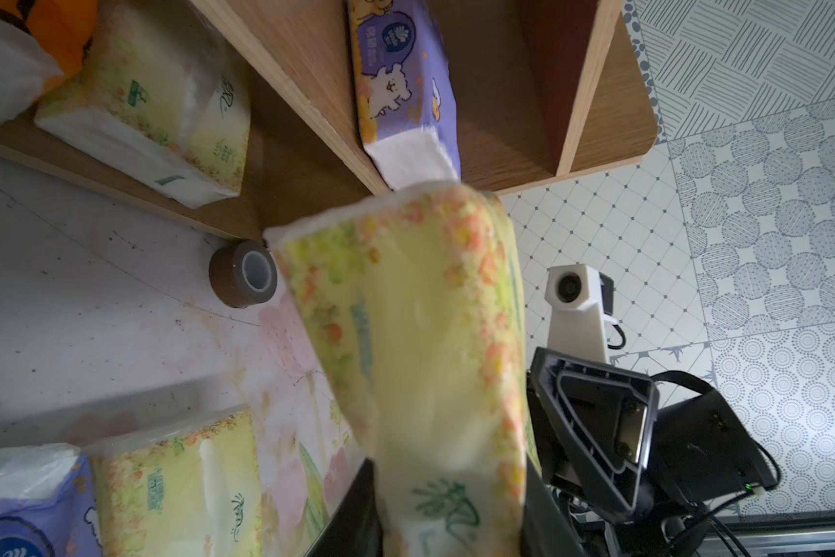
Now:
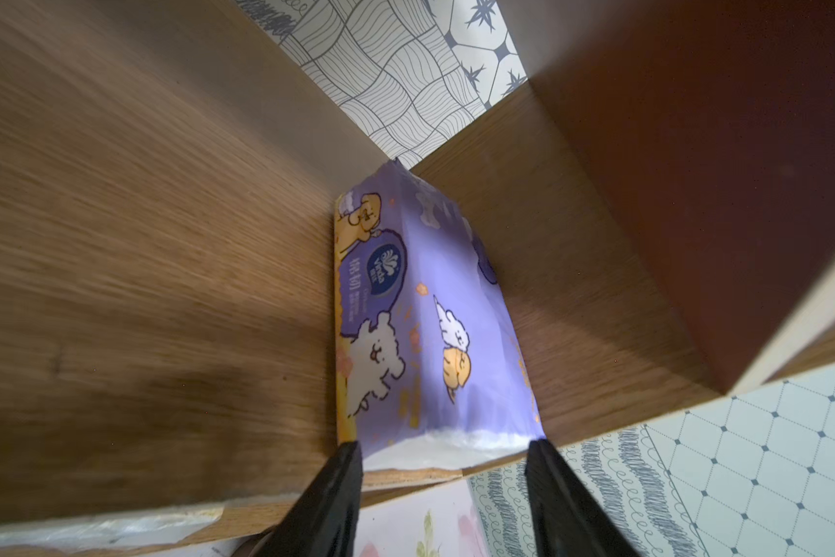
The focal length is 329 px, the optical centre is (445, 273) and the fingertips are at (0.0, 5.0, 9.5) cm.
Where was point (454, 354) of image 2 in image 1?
[435, 102]
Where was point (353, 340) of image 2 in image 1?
[373, 77]
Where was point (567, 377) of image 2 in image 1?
[480, 162]
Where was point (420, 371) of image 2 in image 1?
[422, 97]
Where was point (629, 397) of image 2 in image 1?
[511, 174]
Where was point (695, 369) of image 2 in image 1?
[546, 163]
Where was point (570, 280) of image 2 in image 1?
[494, 108]
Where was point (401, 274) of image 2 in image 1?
[411, 42]
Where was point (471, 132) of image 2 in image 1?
out of view
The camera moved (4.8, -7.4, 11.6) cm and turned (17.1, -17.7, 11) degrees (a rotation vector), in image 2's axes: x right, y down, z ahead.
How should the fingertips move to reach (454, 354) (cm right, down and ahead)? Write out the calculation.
Match in image 1: (435, 102)
Lens distortion: small, but non-square pixels can throw off triangulation
Depth by eye ≈ 12.8 cm
Right of the camera ≈ 0.4 cm
Down from the camera ≈ 3.0 cm
Offset = (right, down, depth) − fingertips = (0.4, 3.0, 12.8) − (0.0, 5.0, 9.5) = (0.4, -2.0, 3.3) cm
Between the fingers? no
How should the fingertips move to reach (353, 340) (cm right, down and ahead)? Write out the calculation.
Match in image 1: (373, 77)
Lens distortion: small, but non-square pixels can throw off triangulation
Depth by eye ≈ 14.0 cm
Right of the camera ≈ -3.9 cm
Down from the camera ≈ 2.7 cm
Offset = (right, down, depth) − fingertips = (-3.9, 2.7, 14.0) − (0.0, 5.0, 9.5) = (-3.9, -2.3, 4.5) cm
Between the fingers? no
